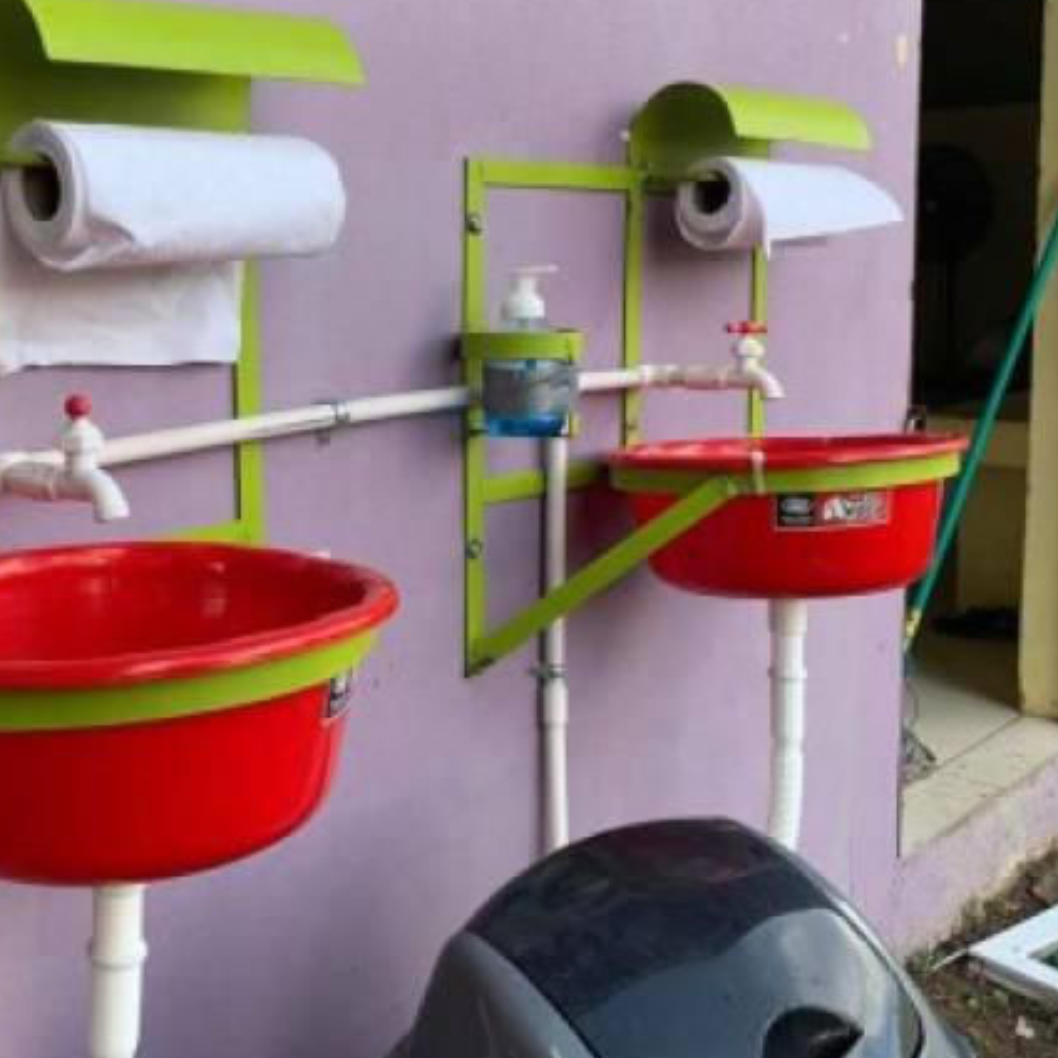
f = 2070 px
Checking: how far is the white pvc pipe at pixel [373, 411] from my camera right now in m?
1.81 meters.

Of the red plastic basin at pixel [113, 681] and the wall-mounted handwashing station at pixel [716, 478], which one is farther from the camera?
The wall-mounted handwashing station.

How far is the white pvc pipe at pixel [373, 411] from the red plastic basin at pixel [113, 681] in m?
0.61 meters.

